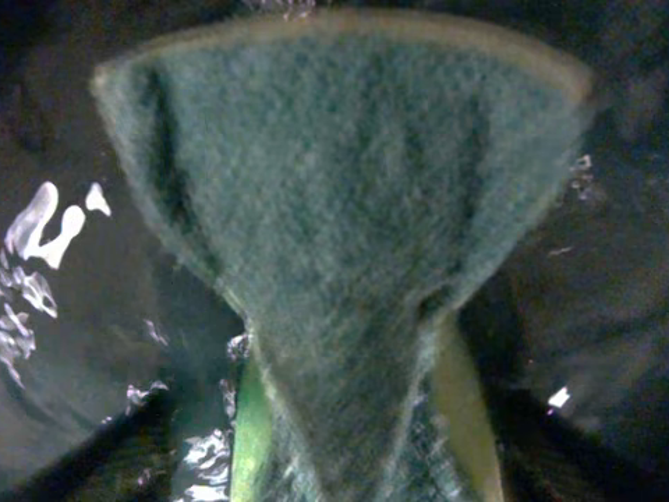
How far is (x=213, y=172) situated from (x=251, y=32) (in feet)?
0.067

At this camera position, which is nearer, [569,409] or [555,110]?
[555,110]

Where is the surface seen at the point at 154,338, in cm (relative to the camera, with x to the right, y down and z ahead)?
(-3.5, 1.7, 8.8)

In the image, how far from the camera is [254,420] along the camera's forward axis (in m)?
0.078

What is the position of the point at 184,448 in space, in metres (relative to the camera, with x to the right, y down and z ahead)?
(-0.034, 0.044, 0.101)

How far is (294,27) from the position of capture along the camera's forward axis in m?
0.060

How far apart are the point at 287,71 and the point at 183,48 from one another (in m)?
0.015

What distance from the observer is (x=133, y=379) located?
0.303 feet

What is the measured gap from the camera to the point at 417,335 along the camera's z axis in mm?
73

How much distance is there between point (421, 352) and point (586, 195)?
0.120ft

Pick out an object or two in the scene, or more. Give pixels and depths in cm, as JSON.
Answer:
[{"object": "green scouring sponge", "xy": [353, 209], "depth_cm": 6.6}]

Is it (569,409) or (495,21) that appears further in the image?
(569,409)

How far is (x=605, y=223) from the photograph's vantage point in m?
0.075

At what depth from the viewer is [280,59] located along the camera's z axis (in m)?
0.060

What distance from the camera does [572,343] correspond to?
3.39 inches

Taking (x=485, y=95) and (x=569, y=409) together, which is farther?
(x=569, y=409)

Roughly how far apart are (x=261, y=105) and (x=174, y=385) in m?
0.061

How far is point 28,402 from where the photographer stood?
9.5 centimetres
